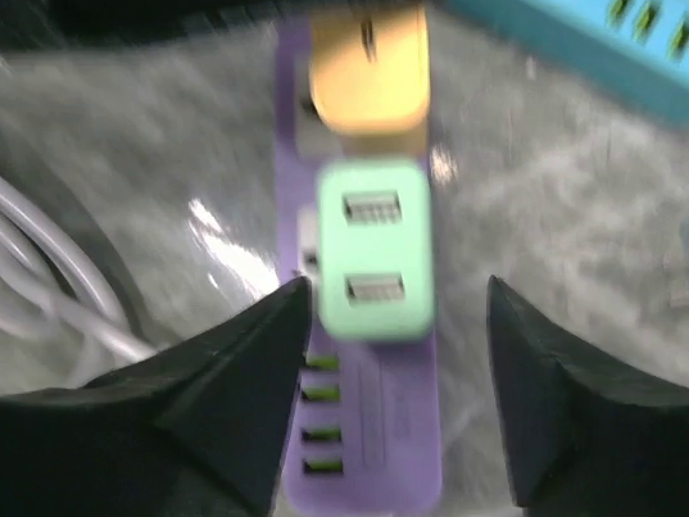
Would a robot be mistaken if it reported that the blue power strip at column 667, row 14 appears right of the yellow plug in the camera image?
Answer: no
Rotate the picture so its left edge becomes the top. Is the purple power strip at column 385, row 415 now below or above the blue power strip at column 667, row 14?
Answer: above
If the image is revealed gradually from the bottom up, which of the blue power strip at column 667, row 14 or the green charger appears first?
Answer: the green charger
